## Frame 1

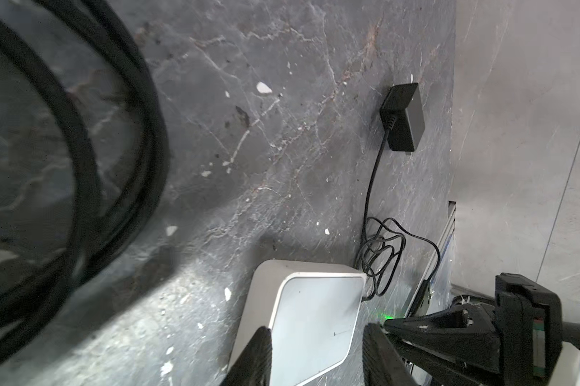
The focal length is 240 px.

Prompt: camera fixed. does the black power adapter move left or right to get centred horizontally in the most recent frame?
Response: left

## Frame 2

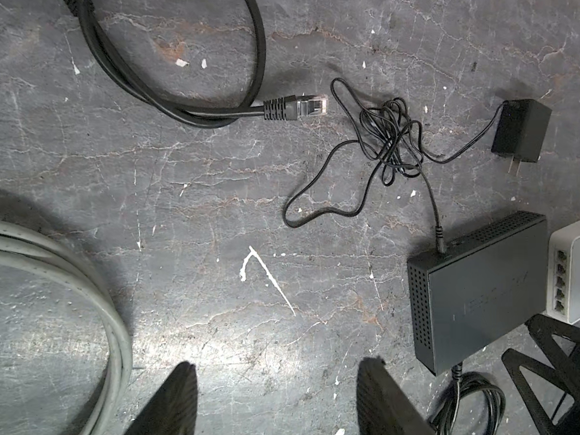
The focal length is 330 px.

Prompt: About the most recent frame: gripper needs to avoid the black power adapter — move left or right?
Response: left

